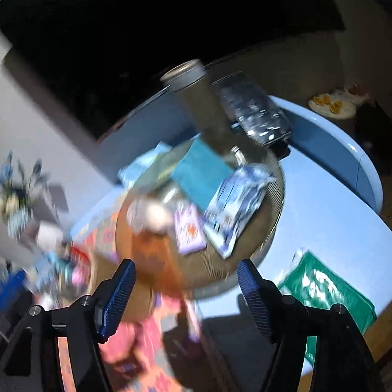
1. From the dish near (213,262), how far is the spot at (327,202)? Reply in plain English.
7.6in
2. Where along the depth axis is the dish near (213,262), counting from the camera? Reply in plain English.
The depth is 10.2in.
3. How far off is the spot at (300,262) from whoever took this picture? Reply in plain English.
Estimated at 7.7in.
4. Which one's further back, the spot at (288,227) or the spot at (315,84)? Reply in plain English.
The spot at (315,84).
